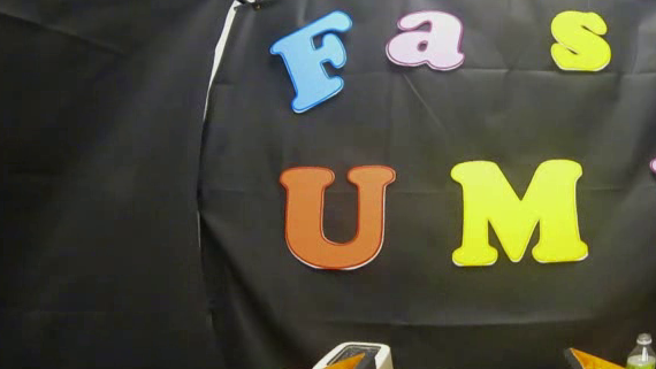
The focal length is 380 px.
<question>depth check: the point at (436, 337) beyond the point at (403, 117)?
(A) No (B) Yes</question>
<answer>A</answer>
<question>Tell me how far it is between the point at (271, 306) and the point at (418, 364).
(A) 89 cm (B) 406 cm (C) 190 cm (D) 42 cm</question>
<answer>D</answer>
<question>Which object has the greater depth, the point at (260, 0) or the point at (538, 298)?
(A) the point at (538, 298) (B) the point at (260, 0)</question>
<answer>B</answer>
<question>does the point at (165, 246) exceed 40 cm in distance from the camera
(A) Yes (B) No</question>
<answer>A</answer>
